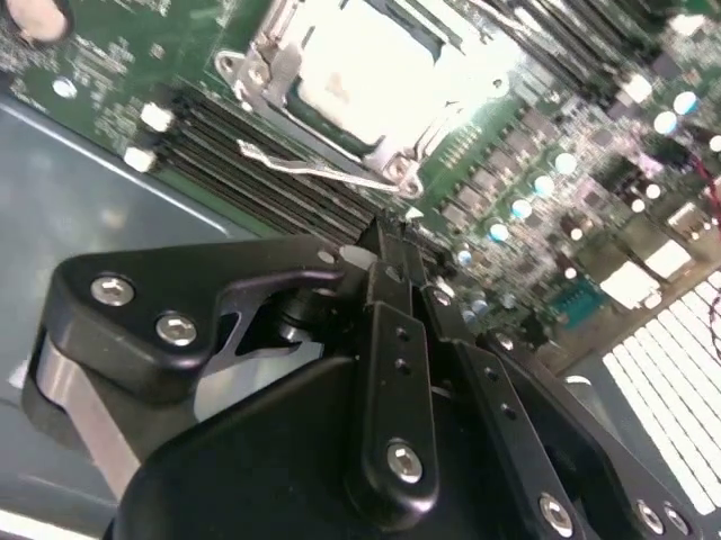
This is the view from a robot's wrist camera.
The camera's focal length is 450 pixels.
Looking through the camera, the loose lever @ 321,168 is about 0.201 m away.
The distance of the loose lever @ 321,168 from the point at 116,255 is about 0.133 m.
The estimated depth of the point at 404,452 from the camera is 0.064 m.
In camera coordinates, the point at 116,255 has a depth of 0.077 m.
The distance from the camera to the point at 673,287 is 0.197 m.
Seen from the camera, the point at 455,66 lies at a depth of 0.173 m.
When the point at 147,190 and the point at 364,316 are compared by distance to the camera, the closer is the point at 364,316.
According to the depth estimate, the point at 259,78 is 0.176 m from the camera.
